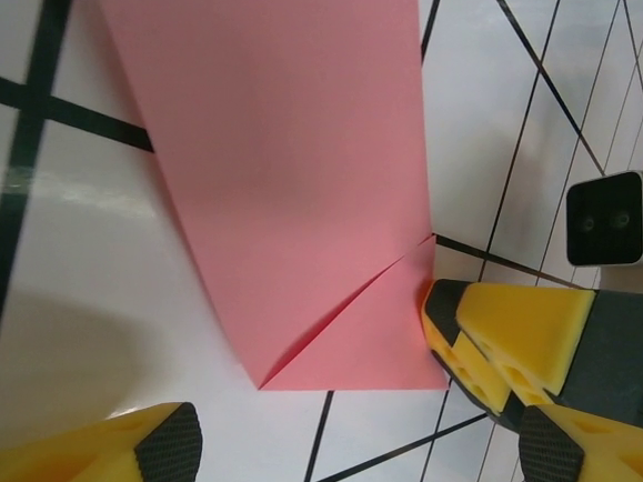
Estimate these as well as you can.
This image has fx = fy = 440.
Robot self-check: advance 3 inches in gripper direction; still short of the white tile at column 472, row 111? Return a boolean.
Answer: true
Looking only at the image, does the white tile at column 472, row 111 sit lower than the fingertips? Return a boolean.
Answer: False.
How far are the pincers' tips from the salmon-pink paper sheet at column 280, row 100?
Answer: Close to 3.1 inches.
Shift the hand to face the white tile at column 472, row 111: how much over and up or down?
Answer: It needs 1.9 inches right and 1.9 inches up.
